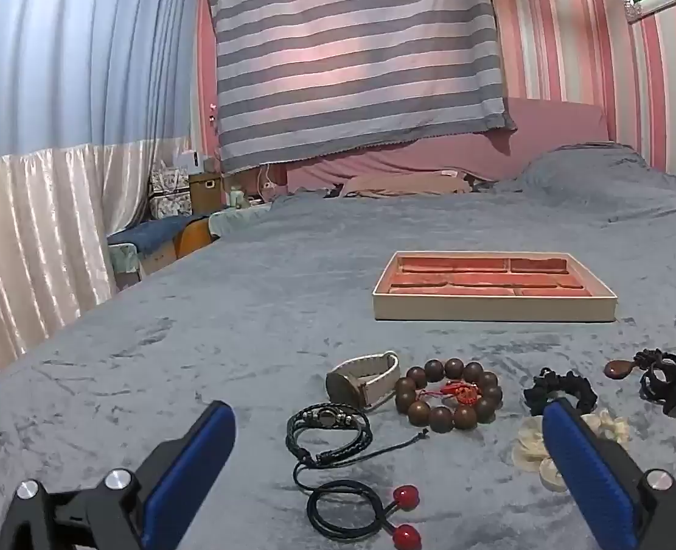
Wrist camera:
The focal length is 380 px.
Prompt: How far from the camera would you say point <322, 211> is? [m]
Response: 1.45 m

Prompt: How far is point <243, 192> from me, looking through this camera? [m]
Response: 2.37 m

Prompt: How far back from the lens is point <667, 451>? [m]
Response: 0.18 m

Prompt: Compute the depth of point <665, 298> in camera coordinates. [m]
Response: 0.41 m

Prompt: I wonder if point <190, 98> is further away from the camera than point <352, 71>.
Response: yes

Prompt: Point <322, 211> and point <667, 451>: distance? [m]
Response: 1.36 m

